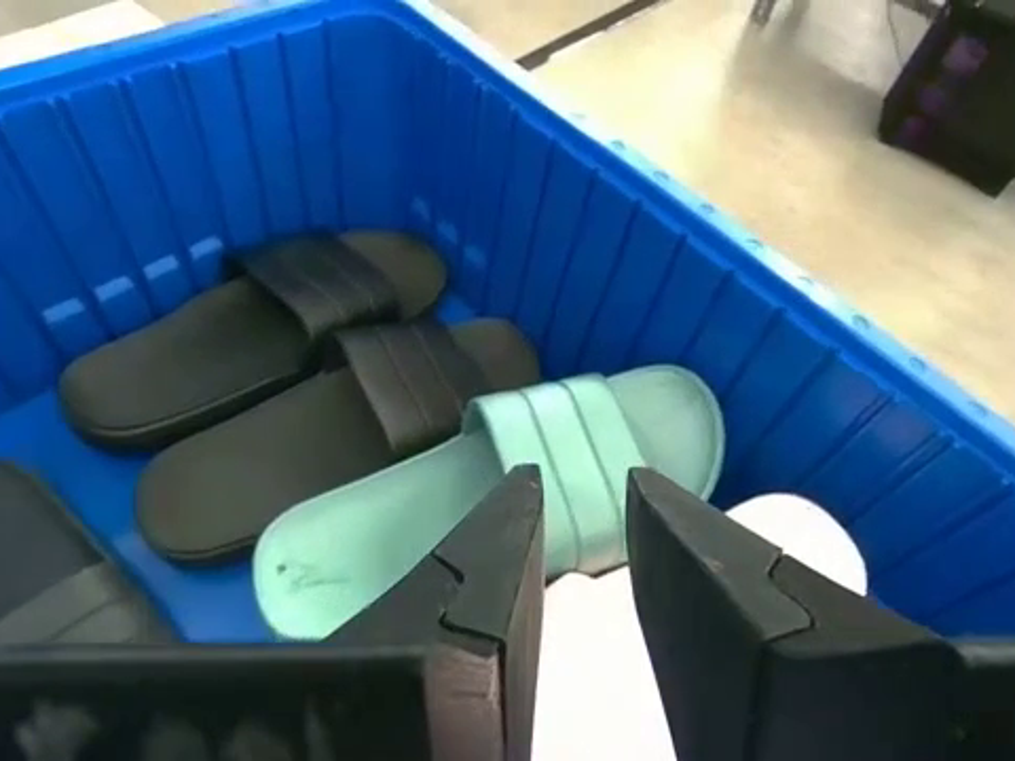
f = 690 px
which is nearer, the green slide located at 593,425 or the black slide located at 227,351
The green slide.
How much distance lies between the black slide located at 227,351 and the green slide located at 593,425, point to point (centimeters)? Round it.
Approx. 27 cm.
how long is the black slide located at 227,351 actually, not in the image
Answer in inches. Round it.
Approx. 10 in.
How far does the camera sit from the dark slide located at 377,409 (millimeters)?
Approx. 411 mm.
